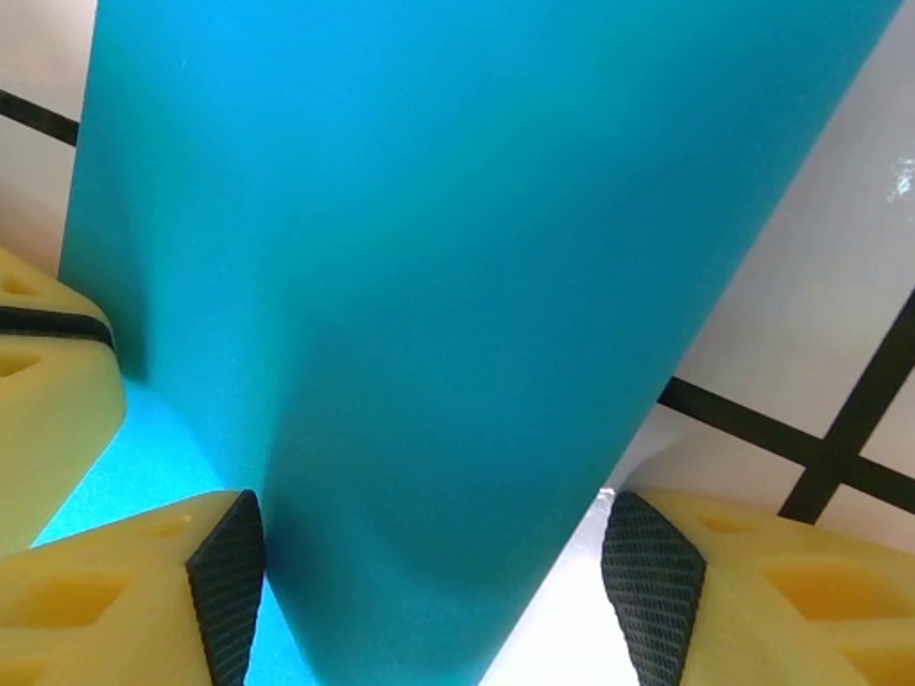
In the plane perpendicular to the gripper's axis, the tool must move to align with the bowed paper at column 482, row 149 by 0.4 cm right and 4.9 cm up.
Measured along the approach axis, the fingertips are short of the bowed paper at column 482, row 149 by 0.7 cm.
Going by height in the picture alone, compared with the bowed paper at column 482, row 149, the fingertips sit lower.
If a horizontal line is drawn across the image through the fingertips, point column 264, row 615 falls below it.
